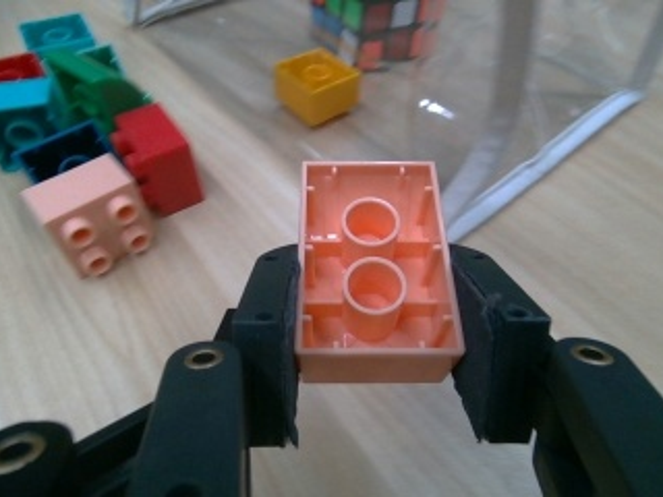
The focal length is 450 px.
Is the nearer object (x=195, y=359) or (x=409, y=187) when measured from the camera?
(x=195, y=359)

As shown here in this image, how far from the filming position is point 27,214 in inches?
7.32

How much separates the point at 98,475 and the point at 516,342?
0.064 m

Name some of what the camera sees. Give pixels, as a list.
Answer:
- orange brick [376, 272]

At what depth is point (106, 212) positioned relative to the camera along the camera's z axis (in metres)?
0.156

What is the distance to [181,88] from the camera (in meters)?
0.245

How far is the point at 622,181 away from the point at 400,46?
0.457 feet

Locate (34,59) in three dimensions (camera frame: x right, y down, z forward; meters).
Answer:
(-0.143, -0.091, 0.215)

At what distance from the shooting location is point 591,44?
0.980 ft

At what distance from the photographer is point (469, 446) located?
0.451 ft

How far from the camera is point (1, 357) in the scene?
0.486ft

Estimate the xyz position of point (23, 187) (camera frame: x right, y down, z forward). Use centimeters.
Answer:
(-13.4, -2.7, 19.5)

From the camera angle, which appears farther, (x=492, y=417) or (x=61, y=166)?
(x=61, y=166)

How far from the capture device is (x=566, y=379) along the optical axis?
0.208 ft

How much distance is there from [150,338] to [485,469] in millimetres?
116

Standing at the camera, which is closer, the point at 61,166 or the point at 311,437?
the point at 311,437

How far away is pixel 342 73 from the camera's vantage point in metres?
0.228

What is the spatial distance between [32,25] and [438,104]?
0.712 feet
